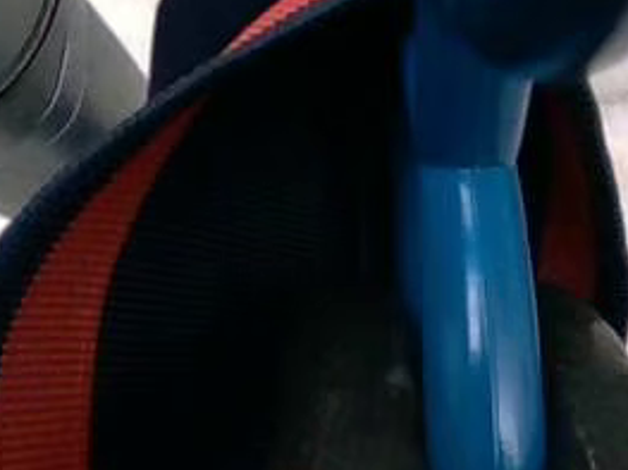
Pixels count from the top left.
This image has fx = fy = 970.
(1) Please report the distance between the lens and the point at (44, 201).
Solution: Relative to the camera, the point at (44, 201) sits at a depth of 8.5 cm.
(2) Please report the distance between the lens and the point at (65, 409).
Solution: Relative to the camera, the point at (65, 409) sits at a depth of 9.2 cm.
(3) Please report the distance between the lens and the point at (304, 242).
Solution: Relative to the camera, the point at (304, 242) sits at a depth of 11.2 cm.
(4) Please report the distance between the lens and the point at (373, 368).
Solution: Relative to the camera, the point at (373, 368) sits at a depth of 7.3 cm.
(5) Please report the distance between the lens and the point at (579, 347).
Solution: Relative to the camera, the point at (579, 347) sits at a depth of 7.5 cm.
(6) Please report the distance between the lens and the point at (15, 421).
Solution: Relative to the camera, the point at (15, 421) sits at a depth of 8.9 cm.
